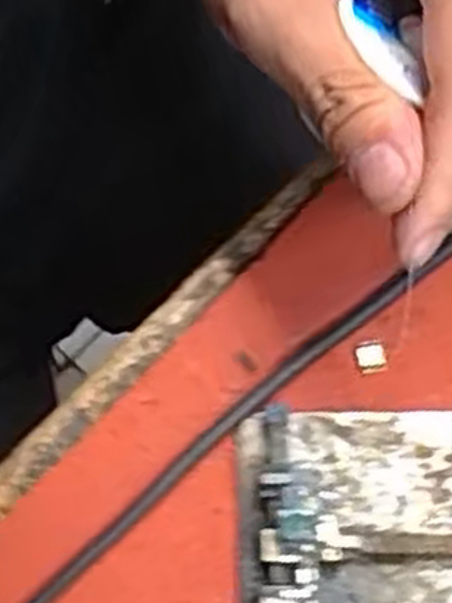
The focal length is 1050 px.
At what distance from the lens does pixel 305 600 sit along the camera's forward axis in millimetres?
299

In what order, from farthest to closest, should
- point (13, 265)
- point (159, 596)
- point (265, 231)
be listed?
point (13, 265)
point (265, 231)
point (159, 596)

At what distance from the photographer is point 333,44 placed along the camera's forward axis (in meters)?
0.266

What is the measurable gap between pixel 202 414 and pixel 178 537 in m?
0.039

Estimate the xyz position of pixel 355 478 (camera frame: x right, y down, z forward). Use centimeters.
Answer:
(4.0, 5.4, 32.5)

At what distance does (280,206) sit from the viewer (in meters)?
0.354

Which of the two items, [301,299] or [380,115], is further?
[301,299]

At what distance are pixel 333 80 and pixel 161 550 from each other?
0.150 m

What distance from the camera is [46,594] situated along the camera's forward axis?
0.317 meters

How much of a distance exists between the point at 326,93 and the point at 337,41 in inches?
0.54

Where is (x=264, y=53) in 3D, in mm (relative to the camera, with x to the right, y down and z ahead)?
(10, -63, 270)

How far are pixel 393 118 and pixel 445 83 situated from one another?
1.4 centimetres

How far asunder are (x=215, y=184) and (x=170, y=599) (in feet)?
0.746

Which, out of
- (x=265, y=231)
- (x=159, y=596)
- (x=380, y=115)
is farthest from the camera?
(x=265, y=231)

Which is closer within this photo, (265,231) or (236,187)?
(265,231)

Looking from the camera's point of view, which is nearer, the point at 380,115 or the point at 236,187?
the point at 380,115

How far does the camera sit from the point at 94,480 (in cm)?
32.5

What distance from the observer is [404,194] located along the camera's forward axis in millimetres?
256

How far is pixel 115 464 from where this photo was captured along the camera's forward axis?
0.327 meters

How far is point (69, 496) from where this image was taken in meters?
0.324

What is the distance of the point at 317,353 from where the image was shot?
33.6 cm

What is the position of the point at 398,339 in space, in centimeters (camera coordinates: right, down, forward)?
(5.4, 1.2, 33.7)

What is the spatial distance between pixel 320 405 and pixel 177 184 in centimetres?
19.5
